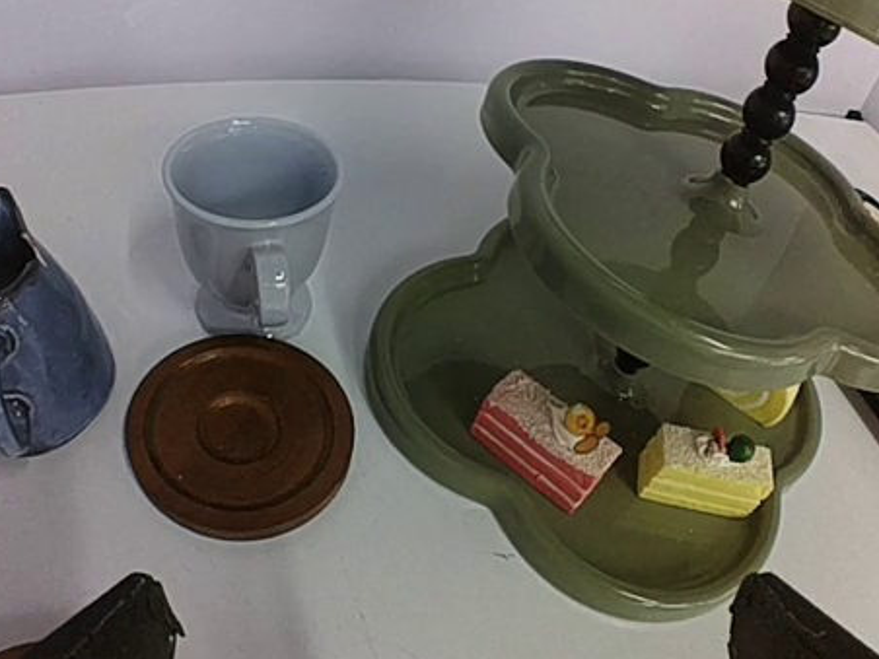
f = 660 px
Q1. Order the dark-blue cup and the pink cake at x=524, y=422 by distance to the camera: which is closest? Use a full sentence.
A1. Between the dark-blue cup and the pink cake at x=524, y=422, the one closer to the camera is the dark-blue cup.

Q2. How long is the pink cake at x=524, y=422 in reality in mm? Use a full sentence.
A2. The length of the pink cake at x=524, y=422 is about 64mm.

